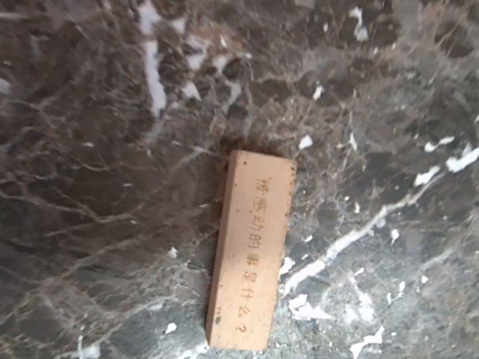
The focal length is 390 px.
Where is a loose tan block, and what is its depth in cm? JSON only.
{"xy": [249, 253], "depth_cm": 15.6}
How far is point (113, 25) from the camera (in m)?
0.148
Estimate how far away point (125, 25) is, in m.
0.149
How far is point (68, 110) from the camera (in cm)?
14.9
